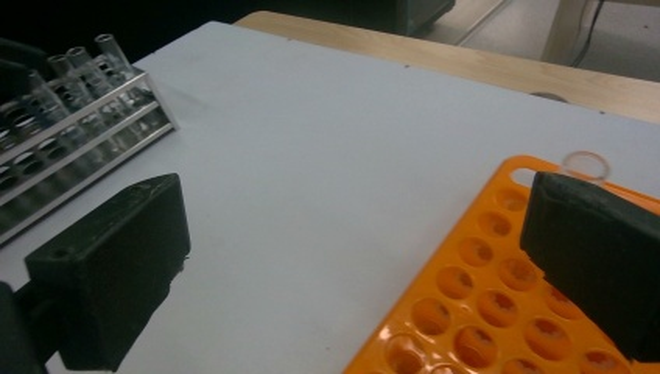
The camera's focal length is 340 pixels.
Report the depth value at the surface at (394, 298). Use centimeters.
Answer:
22.2
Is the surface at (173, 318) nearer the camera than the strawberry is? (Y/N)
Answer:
No strawberry in this image
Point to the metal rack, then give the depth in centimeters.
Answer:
(70, 147), 32.6 cm
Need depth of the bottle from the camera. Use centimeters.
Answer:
Bottle not visible
